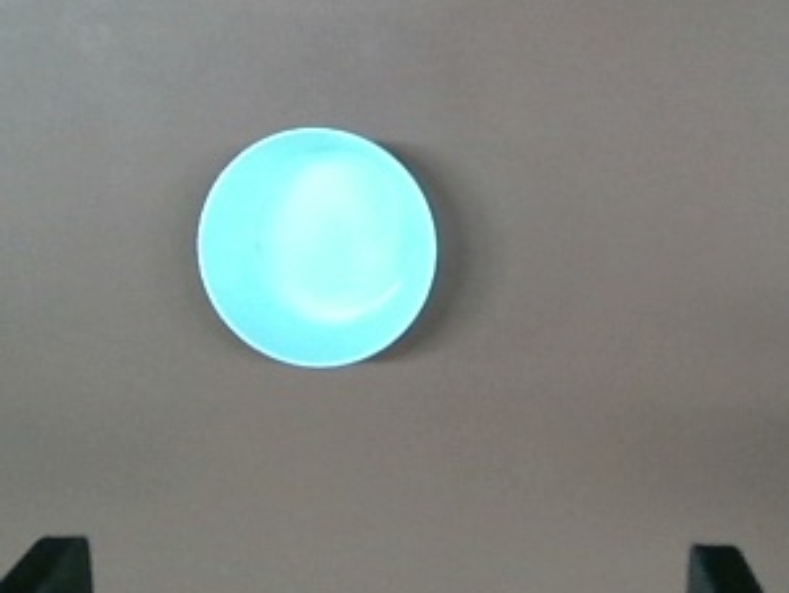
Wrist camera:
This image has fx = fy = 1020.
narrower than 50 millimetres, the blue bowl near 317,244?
No
